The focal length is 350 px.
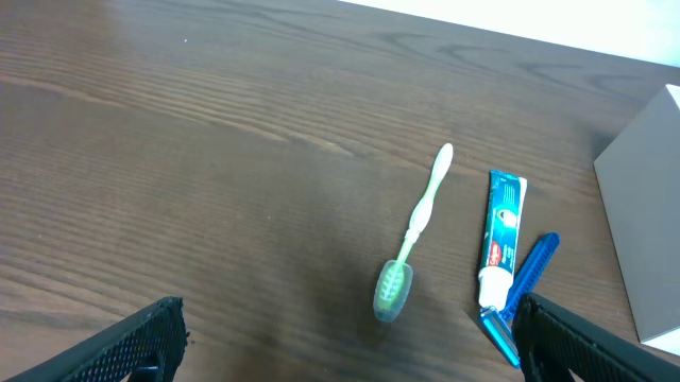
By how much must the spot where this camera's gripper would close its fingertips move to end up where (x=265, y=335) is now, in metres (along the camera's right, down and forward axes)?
(-0.045, 0.052, 0.110)

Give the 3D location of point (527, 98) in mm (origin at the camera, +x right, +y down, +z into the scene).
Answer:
(224, -113, 415)

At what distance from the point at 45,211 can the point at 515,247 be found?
336 mm

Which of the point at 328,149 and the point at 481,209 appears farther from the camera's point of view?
the point at 328,149

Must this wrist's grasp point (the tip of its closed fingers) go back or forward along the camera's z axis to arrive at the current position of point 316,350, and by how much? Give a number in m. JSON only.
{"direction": "forward", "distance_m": 0.107}

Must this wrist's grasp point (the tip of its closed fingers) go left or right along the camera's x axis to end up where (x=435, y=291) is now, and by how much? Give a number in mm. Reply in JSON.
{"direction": "right", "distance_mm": 64}

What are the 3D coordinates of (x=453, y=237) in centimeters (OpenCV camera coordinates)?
(8.6, 3.5, 26.7)

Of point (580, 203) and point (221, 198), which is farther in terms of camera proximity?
point (580, 203)

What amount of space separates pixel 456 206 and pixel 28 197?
1.069 ft

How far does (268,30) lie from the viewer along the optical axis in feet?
1.485

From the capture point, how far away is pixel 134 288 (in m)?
0.214

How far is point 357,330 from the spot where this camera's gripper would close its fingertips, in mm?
129

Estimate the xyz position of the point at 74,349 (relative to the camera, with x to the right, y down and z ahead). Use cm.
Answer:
(-5.1, 3.0, 6.5)

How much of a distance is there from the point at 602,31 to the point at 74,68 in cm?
69.1

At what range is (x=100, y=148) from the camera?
286 millimetres

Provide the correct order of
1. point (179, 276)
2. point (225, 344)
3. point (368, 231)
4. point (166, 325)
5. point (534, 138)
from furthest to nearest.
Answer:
point (534, 138) > point (368, 231) > point (179, 276) > point (225, 344) > point (166, 325)

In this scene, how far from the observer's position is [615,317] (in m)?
0.238

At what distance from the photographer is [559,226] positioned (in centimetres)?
28.7

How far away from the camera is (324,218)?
0.266m

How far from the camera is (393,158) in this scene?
1.042 ft

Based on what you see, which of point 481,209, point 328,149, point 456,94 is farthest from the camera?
point 456,94

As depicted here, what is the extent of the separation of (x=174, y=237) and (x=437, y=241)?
0.627 feet

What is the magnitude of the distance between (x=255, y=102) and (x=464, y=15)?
0.376m

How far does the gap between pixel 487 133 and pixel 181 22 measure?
40.1 cm

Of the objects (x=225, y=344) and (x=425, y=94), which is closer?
(x=225, y=344)

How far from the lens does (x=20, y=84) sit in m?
0.327

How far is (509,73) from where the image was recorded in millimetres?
450
